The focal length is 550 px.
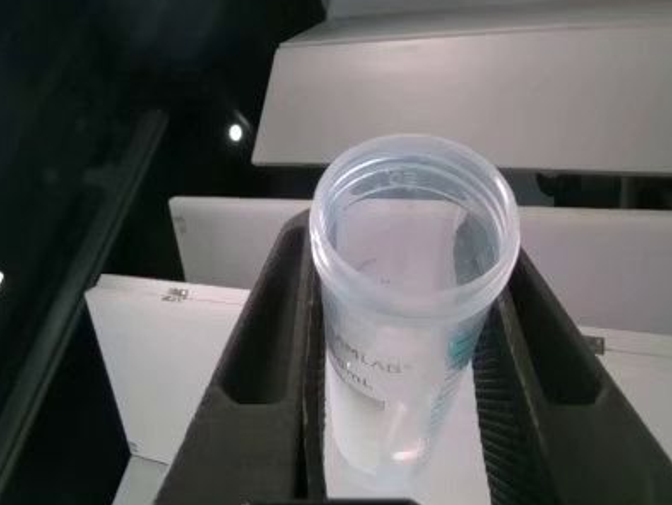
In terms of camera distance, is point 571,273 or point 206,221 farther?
point 206,221

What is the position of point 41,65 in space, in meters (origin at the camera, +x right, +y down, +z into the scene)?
(-1.215, -0.770, 2.271)

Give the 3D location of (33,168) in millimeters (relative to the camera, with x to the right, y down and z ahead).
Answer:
(-1253, -347, 2281)

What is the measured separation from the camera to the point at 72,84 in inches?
93.60

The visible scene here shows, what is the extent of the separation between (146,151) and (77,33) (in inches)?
22.35

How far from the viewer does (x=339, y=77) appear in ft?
5.22

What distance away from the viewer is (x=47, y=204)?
2338mm

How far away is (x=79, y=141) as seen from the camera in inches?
95.83

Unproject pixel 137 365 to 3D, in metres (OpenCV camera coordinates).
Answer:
(-0.397, 0.226, 1.107)

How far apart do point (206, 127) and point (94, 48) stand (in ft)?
2.17

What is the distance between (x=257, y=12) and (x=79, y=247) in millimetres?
1526

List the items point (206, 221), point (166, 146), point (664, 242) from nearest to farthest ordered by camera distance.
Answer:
1. point (664, 242)
2. point (206, 221)
3. point (166, 146)

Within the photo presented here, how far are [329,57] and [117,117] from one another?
137.9cm

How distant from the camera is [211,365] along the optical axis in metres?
1.03

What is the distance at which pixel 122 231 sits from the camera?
2545 mm

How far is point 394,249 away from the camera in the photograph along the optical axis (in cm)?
11.4

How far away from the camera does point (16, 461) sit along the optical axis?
2.16 m

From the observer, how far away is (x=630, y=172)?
130.2cm

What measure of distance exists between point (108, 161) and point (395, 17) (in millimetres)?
1479

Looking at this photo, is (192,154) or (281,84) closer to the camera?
(281,84)

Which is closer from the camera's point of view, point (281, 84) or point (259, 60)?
point (281, 84)

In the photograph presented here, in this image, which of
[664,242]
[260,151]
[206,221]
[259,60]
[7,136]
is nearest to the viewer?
[664,242]

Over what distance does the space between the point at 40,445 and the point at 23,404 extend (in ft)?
0.64
